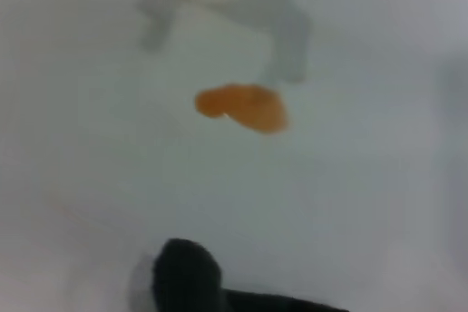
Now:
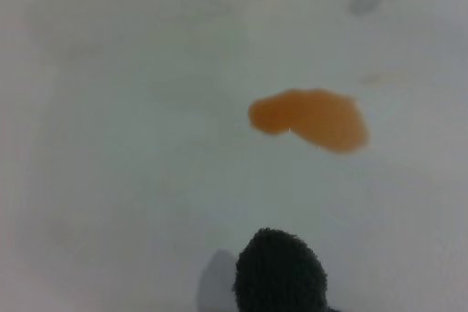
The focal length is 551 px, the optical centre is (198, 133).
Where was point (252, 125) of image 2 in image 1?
[195, 110]
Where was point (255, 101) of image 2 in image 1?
[200, 90]
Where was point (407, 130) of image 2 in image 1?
[319, 119]
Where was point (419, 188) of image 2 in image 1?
[325, 163]
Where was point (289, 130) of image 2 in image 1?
[226, 114]
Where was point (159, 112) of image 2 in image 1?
[122, 95]
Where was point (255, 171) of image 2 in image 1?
[197, 145]
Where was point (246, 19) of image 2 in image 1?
[197, 26]
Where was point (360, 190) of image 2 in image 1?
[279, 163]
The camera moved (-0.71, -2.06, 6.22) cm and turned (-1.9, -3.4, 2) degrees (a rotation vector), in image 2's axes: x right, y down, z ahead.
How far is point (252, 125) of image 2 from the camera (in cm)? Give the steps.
Match in image 1: (195, 110)
Lens distortion: small
With the camera's turn undone = (195, 110) rotated by (1.9, 3.4, -2) degrees = (227, 91)
Disparity in y = 91 - 125 = -34 px
Pixels from centre = 91 - 133 = -42 px
Depth = (focal length · move down - pixels from centre · move ahead) / disparity = (551 · (-2.06) - (-42) · 6.22) / (-34) = (-1135.06 - (-261.24)) / (-34) = -873.82 / (-34) = 25.7 cm
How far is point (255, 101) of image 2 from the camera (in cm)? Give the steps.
Match in image 1: (200, 90)
Lens distortion: small
With the camera's turn undone = (200, 90) rotated by (1.9, 3.4, -2) degrees = (231, 71)
Disparity in y = 71 - 101 = -30 px
Pixels from centre = 71 - 133 = -62 px
Depth = (focal length · move down - pixels from centre · move ahead) / disparity = (551 · (-2.06) - (-62) · 6.22) / (-30) = (-1135.06 - (-385.64)) / (-30) = -749.42 / (-30) = 25.0 cm
